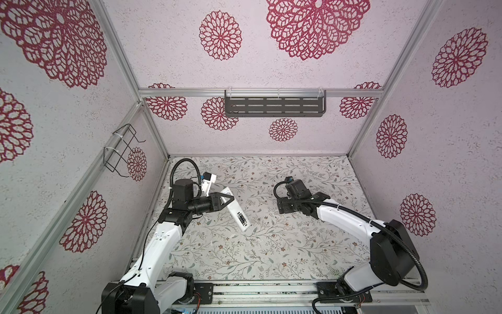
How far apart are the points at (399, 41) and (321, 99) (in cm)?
35.5
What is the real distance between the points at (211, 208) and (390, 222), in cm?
52.0
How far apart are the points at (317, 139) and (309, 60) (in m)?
0.477
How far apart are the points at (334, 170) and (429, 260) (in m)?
0.582
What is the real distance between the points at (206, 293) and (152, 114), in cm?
90.7
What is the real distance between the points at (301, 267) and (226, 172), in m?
0.633
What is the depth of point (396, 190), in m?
0.905
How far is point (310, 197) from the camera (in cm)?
65.1
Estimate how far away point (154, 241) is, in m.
0.497
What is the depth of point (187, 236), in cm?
90.6
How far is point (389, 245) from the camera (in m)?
0.440
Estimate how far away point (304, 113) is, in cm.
95.2
